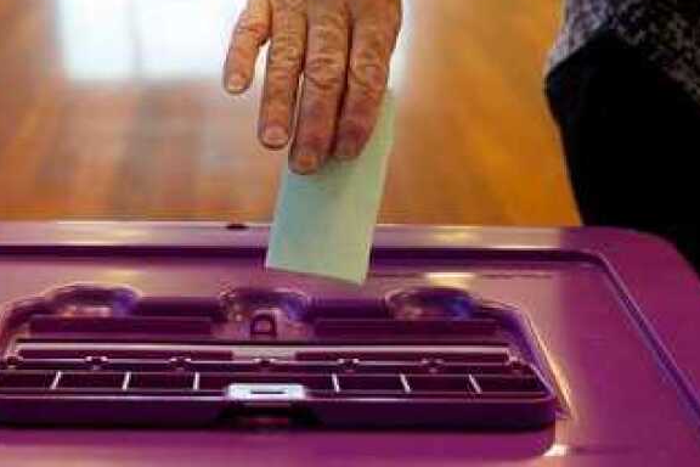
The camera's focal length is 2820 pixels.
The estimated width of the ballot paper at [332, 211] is 5 cm.
